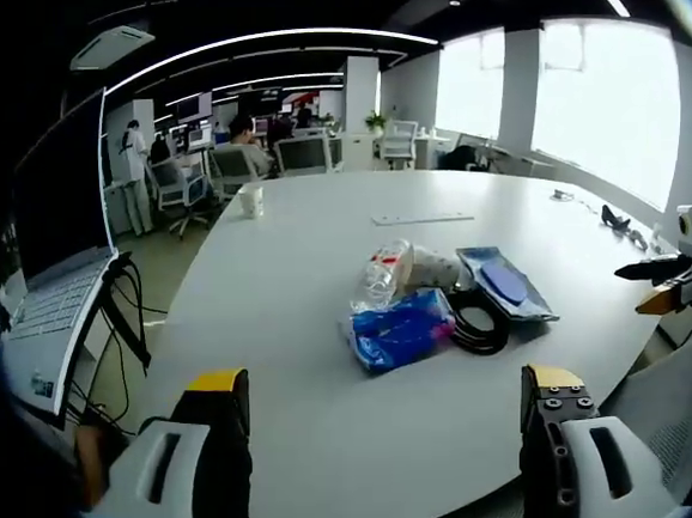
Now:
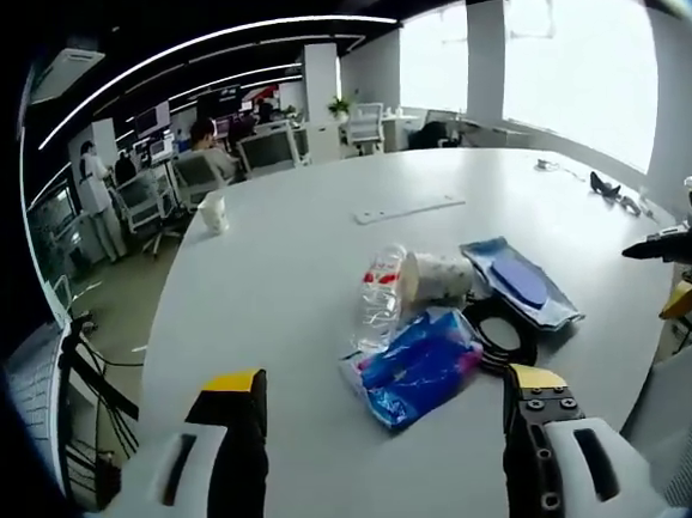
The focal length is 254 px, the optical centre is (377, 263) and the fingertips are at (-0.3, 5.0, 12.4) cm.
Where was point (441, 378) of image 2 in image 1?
[416, 339]
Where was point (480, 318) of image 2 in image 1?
[462, 306]
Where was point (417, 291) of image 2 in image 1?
[410, 275]
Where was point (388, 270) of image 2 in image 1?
[390, 255]
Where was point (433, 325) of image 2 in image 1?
[418, 299]
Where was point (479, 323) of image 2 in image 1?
[460, 309]
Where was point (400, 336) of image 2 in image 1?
[391, 307]
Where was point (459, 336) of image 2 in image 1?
[437, 311]
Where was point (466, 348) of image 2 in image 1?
[441, 320]
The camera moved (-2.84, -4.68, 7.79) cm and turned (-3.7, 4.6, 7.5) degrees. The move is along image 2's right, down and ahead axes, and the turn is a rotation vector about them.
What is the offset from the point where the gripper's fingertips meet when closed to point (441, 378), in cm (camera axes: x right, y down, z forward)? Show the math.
Same point in image 1: (416, 339)
Lens distortion: too large to triangulate
Depth by eye ≈ 23.3 cm
Right of the camera ≈ 6.5 cm
Down from the camera ≈ 11.7 cm
Offset = (right, down, depth) - fingertips = (6.5, 11.7, 23.3) - (-0.3, 5.0, 12.4) = (6.8, 6.7, 10.9) cm
Would the fingertips close on that exact spot? no
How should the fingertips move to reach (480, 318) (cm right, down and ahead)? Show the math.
Same point in image 1: (462, 306)
Lens distortion: too large to triangulate
Depth by eye ≈ 30.1 cm
Right of the camera ≈ 13.3 cm
Down from the camera ≈ 7.0 cm
Offset = (right, down, depth) - fingertips = (13.3, 7.0, 30.1) - (-0.3, 5.0, 12.4) = (13.6, 2.0, 17.7) cm
Would the fingertips close on that exact spot? no
